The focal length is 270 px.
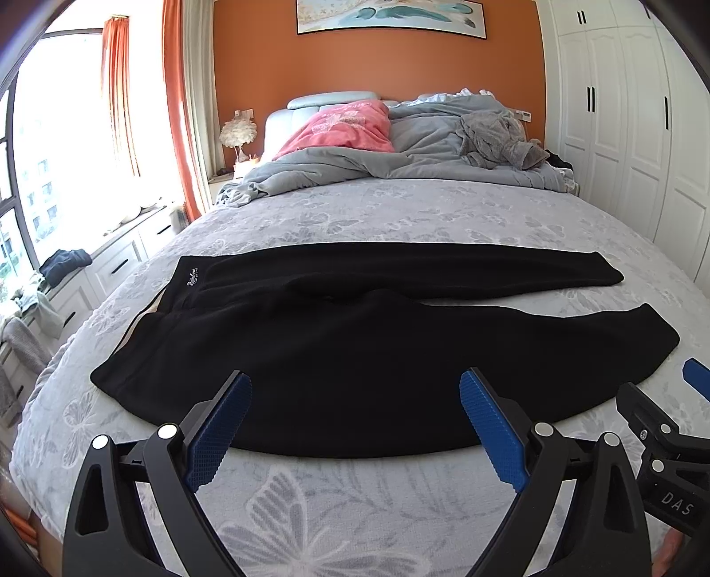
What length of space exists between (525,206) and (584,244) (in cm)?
30.9

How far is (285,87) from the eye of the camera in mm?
1603

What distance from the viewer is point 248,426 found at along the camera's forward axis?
217mm

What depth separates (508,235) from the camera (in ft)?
1.839

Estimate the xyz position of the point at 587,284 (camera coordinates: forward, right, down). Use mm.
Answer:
(378, 429, -26)

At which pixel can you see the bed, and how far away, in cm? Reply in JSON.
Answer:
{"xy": [400, 213], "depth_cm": 68.5}

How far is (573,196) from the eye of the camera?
1000 mm

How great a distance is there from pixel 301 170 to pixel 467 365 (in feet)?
3.177

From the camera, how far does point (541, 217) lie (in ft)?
2.271

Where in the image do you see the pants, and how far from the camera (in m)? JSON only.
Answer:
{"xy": [355, 355], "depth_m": 0.280}

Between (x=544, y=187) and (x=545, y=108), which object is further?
(x=545, y=108)

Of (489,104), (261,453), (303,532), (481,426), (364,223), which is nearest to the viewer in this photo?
(481,426)

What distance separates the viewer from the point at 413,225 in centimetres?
60.8

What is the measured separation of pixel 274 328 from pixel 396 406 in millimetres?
172

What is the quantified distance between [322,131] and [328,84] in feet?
2.943

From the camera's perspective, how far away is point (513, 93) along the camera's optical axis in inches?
58.67

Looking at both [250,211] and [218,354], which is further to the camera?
[250,211]

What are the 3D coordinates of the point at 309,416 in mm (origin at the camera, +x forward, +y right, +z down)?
(227, -42, 105)

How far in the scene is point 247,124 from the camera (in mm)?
1673
